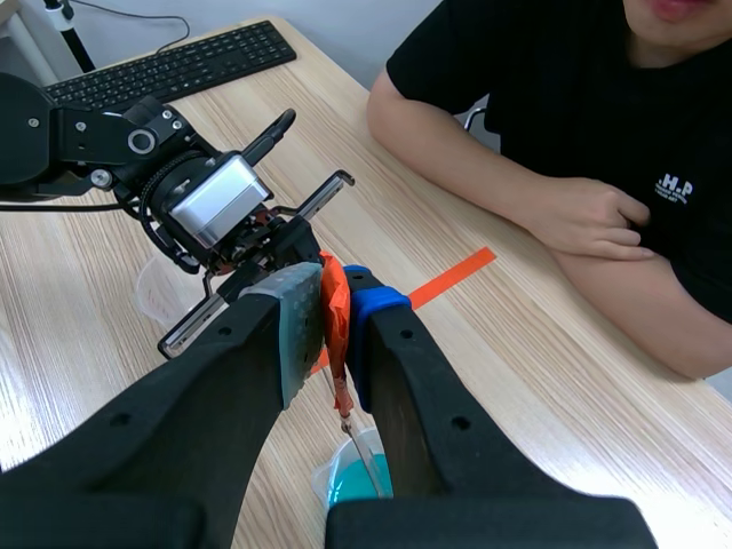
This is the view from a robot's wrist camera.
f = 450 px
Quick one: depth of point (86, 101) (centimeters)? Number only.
68.0
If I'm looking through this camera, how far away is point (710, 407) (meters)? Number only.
0.445
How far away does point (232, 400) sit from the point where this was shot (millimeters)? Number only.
83
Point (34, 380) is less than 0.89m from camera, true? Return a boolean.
True
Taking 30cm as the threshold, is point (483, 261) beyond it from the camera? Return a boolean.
True
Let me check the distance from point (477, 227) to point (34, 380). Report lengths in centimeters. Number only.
52.3
